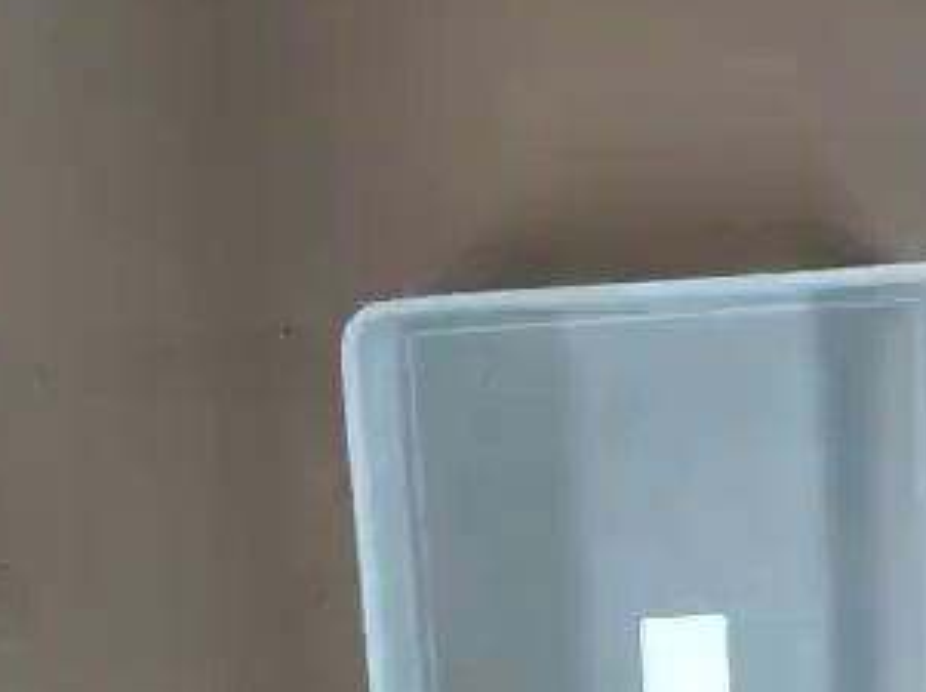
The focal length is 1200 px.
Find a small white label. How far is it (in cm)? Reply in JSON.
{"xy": [687, 662], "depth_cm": 49.3}
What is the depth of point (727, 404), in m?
0.483
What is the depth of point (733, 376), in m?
0.482
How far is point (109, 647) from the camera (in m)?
0.497
